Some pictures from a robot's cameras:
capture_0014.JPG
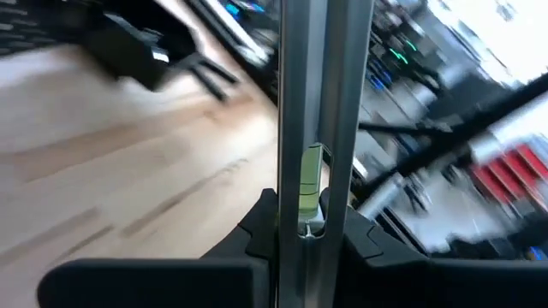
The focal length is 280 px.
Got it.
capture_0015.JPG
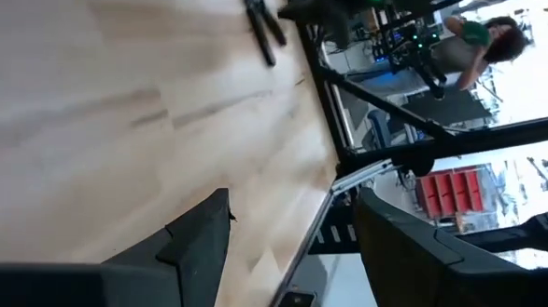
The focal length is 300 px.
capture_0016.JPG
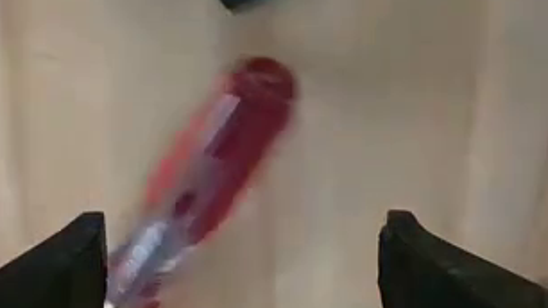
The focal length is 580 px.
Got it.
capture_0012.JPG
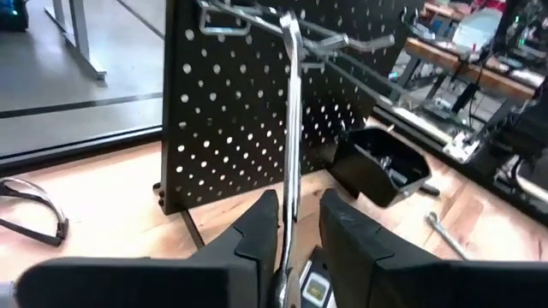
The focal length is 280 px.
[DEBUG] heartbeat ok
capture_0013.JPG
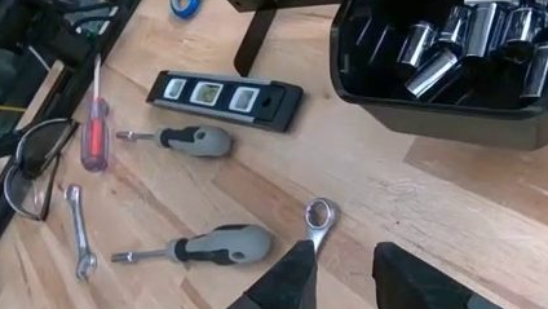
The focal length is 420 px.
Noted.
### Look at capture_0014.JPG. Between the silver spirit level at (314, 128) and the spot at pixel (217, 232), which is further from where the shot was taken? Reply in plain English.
It would be the spot at pixel (217, 232).

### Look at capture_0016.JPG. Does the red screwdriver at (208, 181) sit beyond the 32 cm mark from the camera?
no

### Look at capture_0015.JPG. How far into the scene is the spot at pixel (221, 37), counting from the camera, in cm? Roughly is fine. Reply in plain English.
38 cm or so.

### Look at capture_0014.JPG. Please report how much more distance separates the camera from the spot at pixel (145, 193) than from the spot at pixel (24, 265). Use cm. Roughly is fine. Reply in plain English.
10 cm farther.

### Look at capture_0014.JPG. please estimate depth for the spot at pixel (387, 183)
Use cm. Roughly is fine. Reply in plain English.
The depth is 59 cm.

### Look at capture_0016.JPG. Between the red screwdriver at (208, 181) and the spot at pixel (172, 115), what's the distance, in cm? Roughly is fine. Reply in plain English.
approx 3 cm

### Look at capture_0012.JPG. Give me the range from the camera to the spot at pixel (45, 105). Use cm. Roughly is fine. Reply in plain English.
Roughly 173 cm from the viewpoint.

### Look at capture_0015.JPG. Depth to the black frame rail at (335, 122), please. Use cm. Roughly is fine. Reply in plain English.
Looks like 69 cm.

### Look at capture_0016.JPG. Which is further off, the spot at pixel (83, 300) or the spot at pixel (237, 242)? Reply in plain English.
I think the spot at pixel (237, 242).

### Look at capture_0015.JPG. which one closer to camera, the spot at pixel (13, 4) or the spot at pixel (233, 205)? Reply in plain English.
The nearer one is the spot at pixel (13, 4).

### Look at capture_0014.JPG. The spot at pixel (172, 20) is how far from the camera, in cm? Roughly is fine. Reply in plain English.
35 cm from the camera.

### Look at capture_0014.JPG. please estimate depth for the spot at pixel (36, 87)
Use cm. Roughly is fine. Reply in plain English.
It's 28 cm away.

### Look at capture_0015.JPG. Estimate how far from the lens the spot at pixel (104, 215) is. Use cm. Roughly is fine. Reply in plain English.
20 cm.

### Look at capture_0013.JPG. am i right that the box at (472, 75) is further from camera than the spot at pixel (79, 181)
no

